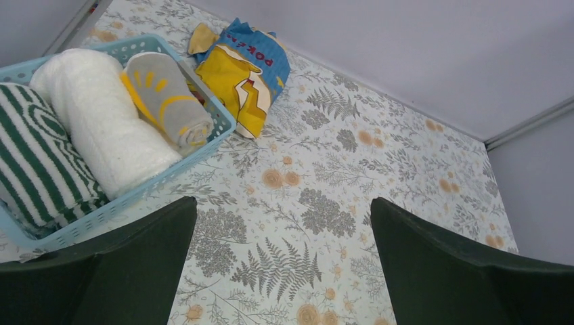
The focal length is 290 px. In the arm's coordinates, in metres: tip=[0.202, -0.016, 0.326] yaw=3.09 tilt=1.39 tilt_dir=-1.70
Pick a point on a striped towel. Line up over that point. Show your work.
Striped towel: pixel (51, 189)
Spot straight below the gripper: (189, 279)
Offset right in the image: about -0.170 m
Offset up in the image: about 0.070 m
Image right, in the arm's axes = (cos(yaw), sin(yaw)) = (cos(3.09), sin(3.09)) = (-0.999, 0.052)
Image up, in the arm's axes = (-sin(yaw), cos(yaw)) = (-0.052, -0.999)
Move = offset right * image right + offset up * image up = -0.170 * (-0.999, 0.052) + 0.070 * (-0.052, -0.999) = (0.166, -0.079) m
New position = tip + move = (0.202, -0.016) + (0.166, -0.079) = (0.368, -0.095) m
Distance to move = sqrt(0.166^2 + (-0.079)^2) = 0.184 m
Lined up to begin with (within 0.02 m)? 0.184 >= 0.02, so no
